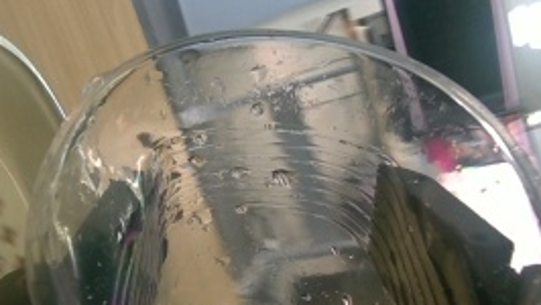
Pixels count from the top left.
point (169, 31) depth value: 191 cm
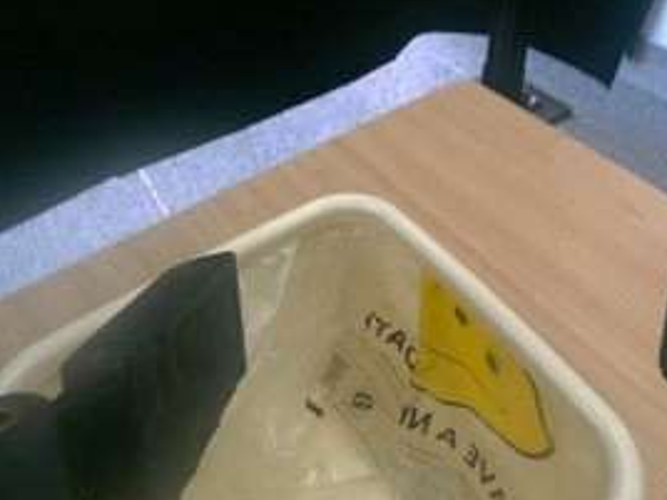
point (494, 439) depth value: 20 cm
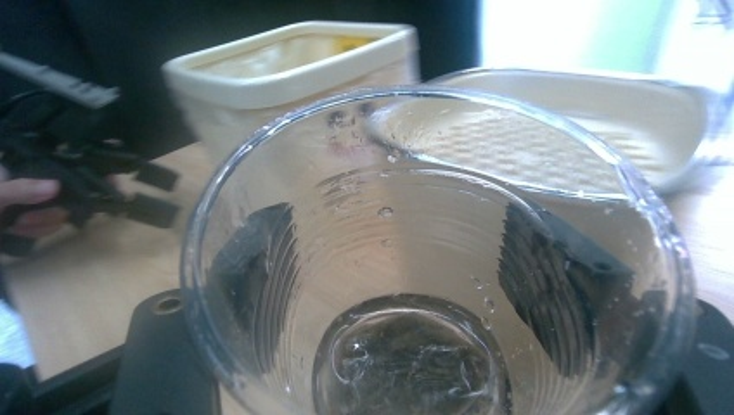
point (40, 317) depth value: 29 cm
